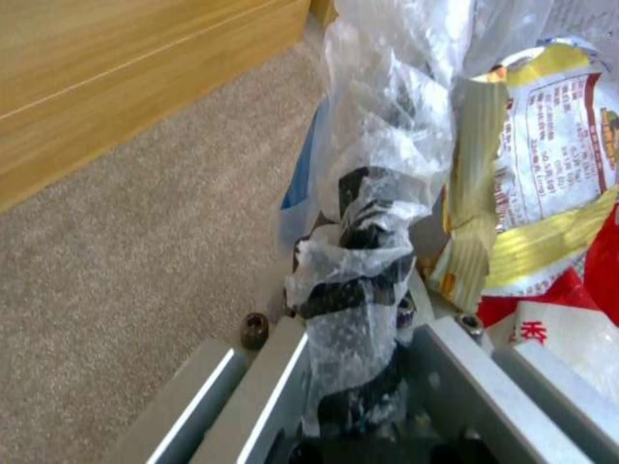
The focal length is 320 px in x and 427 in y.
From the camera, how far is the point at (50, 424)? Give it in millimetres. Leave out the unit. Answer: 285
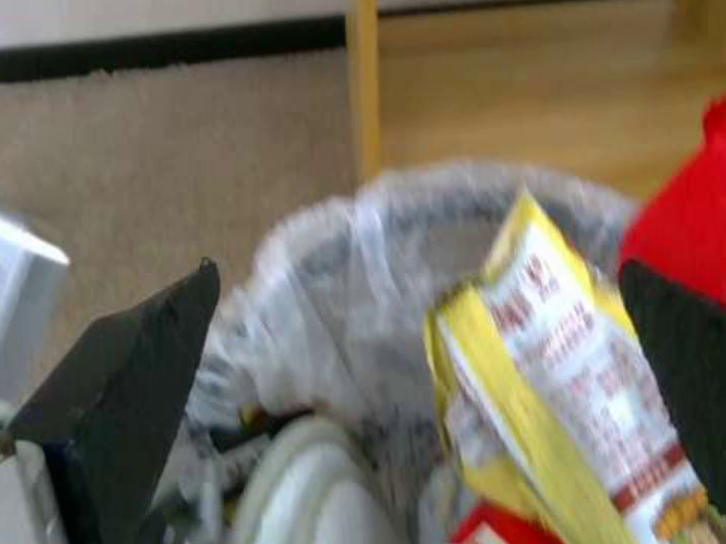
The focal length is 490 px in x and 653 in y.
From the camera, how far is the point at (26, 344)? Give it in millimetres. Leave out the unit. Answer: 116
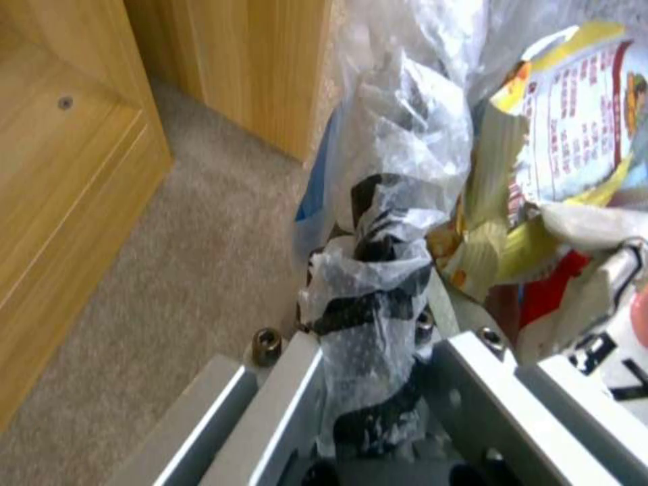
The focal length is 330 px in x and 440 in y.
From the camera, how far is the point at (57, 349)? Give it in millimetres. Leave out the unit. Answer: 345
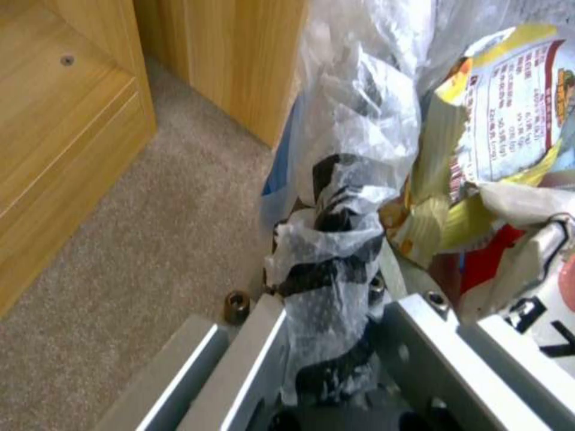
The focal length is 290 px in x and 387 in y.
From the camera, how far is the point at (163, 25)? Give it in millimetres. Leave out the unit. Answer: 436
